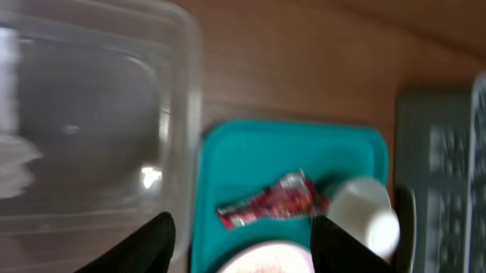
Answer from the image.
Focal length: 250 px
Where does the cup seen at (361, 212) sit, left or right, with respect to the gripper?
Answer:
right
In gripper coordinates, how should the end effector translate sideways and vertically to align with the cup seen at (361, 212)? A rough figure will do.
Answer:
right 14 cm / down 14 cm
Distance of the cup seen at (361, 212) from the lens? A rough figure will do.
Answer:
around 30 cm
